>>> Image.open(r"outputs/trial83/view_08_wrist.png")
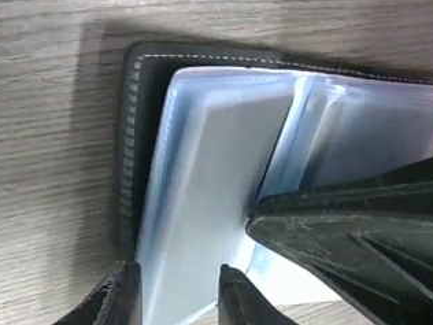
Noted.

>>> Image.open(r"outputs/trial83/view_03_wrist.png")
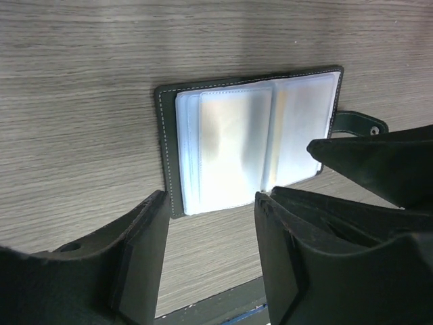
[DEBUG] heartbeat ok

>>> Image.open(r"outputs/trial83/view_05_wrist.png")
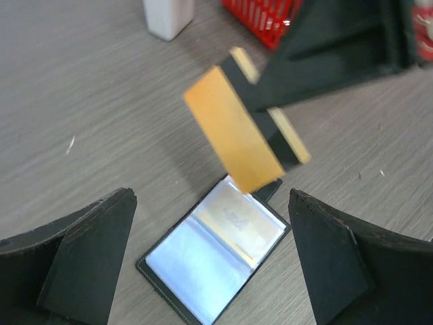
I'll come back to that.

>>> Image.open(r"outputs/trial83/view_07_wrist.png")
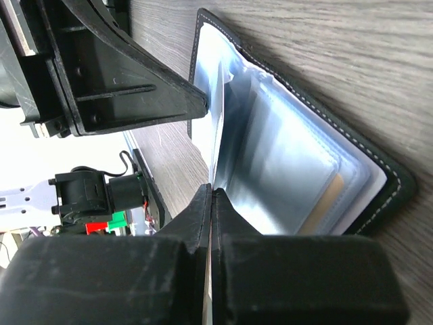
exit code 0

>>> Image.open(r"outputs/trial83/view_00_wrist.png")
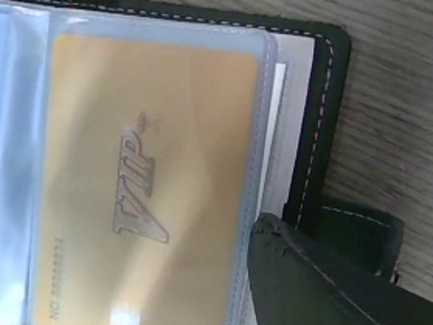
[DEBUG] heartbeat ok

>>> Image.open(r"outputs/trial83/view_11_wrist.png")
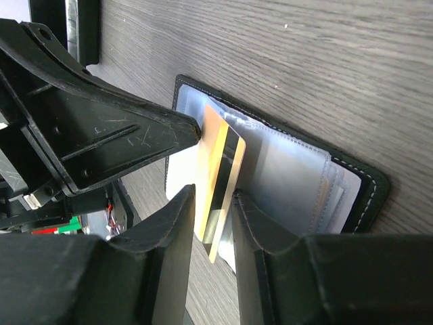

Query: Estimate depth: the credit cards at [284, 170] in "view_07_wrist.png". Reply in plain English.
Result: By my estimate, the credit cards at [284, 170] in "view_07_wrist.png" is 0.118m from the camera.
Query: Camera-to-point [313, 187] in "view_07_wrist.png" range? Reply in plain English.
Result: The camera sees point [313, 187] in "view_07_wrist.png" at a depth of 0.103m.
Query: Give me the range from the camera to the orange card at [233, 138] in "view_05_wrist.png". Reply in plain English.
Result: From where the picture was taken, the orange card at [233, 138] in "view_05_wrist.png" is about 0.177m away.
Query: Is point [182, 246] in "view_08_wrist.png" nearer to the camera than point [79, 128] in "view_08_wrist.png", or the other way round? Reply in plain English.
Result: Checking point [79, 128] in "view_08_wrist.png" against point [182, 246] in "view_08_wrist.png", the one with less depth is point [79, 128] in "view_08_wrist.png".
